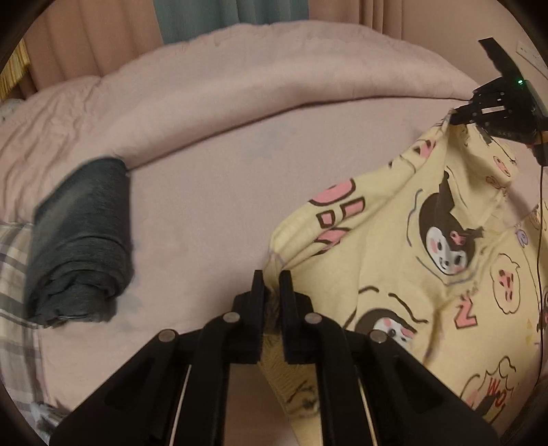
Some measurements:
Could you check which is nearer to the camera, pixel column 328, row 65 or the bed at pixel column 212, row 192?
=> The bed at pixel column 212, row 192.
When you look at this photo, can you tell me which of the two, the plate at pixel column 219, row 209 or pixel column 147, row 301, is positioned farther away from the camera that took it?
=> I can't tell, because I don't see any plate.
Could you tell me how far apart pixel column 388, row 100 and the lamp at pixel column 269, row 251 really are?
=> No lamp in view, so I can't say.
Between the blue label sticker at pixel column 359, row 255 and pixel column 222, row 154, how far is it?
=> I can't tell, because I don't see any blue label sticker.
